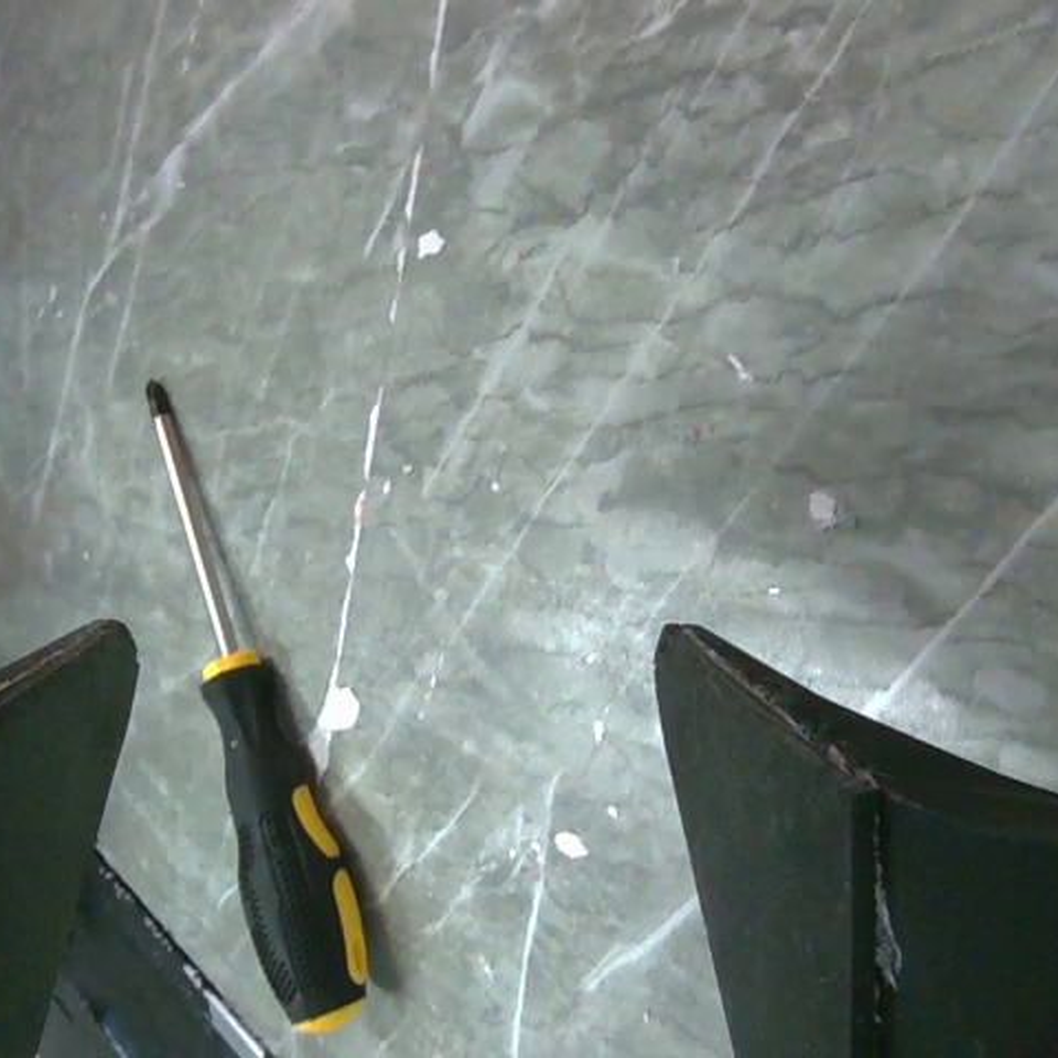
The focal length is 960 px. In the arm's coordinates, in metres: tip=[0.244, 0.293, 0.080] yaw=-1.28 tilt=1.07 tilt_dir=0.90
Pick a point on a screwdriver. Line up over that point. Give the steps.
Screwdriver: pixel (300, 904)
Where the gripper would land: (639, 602)
Offset right in the image ≈ -0.087 m
Offset up in the image ≈ -0.086 m
Image right, in the arm's axes = (cos(yaw), sin(yaw)) = (cos(-1.28), sin(-1.28)) = (0.287, -0.958)
Image up, in the arm's axes = (-sin(yaw), cos(yaw)) = (0.958, 0.287)
Move = offset right × image right + offset up × image up = -0.087 × (0.287, -0.958) + (-0.086) × (0.958, 0.287) = (-0.107, 0.059) m
New position = tip + move = (0.244, 0.293) + (-0.107, 0.059) = (0.137, 0.352) m
Length of the move = √((-0.107)² + 0.059²) = 0.122 m
Lined up before the move (within 0.02 m)? 0.122 ≥ 0.02, so no
